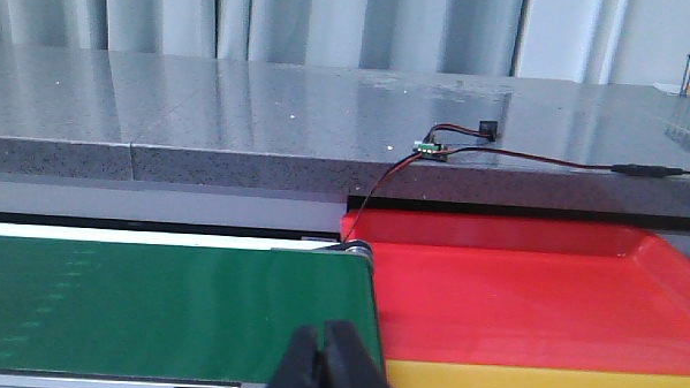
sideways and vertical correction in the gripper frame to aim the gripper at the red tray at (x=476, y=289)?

14 centimeters to the right, 18 centimeters down.

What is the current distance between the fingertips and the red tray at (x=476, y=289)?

43 centimeters.

